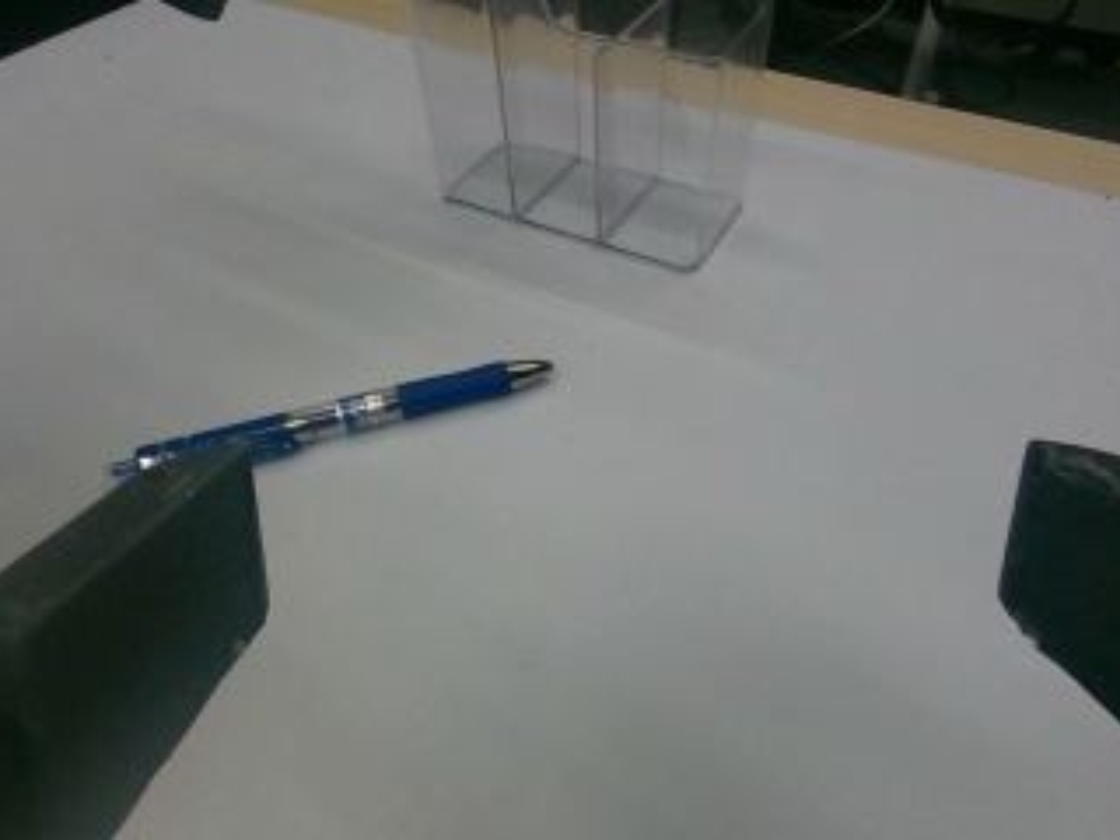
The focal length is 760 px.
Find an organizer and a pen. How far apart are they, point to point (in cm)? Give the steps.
Organizer: at (589, 96), depth: about 27.0 cm
Pen: at (278, 432), depth: about 25.2 cm
Offset in the image plane: about 15.8 cm
Depth offset = 27.0 - 25.2 = 1.8 cm
Total distance = sqrt(offset in the image plane^2 + depth offset^2) = sqrt(15.8^2 + 1.8^2) = 15.9 cm
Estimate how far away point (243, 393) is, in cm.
27.6
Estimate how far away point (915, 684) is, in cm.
19.5
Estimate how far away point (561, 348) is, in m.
0.283
